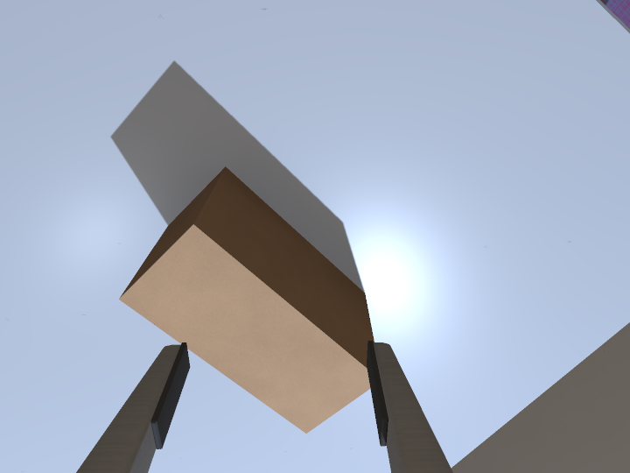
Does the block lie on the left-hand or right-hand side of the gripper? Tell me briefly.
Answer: Left.
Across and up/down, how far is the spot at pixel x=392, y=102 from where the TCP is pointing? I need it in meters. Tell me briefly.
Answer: Approximately 0.056 m to the right and 0.051 m up.
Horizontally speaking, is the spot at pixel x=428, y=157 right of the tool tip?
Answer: yes
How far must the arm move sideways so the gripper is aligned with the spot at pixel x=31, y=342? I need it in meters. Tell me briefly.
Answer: Around 0.187 m to the left.
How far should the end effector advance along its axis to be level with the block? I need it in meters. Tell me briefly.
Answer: 0.069 m.
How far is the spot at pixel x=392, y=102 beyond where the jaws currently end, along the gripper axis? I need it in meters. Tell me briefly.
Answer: Looks like 0.148 m.
